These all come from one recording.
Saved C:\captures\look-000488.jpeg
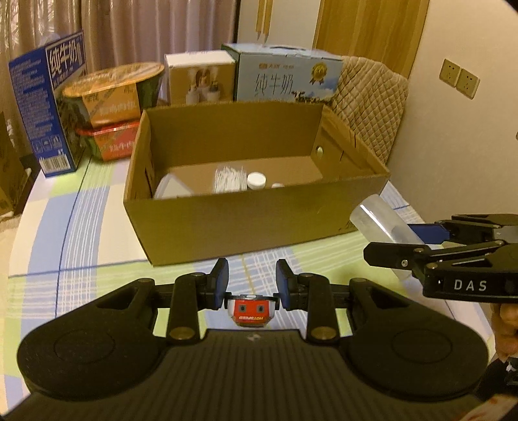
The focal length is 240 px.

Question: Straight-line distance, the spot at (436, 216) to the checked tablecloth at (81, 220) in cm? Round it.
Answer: Looks like 113 centimetres.

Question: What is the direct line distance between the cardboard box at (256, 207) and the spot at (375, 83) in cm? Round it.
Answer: Best guess: 71 centimetres.

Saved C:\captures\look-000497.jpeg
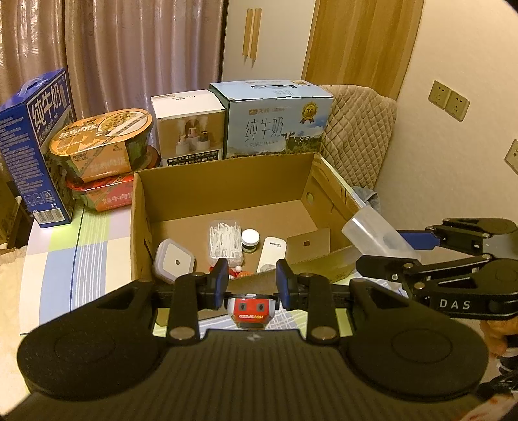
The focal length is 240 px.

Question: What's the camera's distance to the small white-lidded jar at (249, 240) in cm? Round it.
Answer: Approximately 41 centimetres.

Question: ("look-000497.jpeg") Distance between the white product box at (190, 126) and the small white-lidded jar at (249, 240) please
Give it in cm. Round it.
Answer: I get 23 centimetres.

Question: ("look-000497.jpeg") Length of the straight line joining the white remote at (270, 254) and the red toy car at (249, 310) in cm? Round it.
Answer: It's about 29 centimetres.

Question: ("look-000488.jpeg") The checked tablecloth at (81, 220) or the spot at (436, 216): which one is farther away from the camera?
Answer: The spot at (436, 216) is the more distant one.

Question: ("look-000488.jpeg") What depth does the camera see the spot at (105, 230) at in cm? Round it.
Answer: 33 centimetres, roughly.

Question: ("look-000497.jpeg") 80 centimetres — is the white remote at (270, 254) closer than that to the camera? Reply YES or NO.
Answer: YES

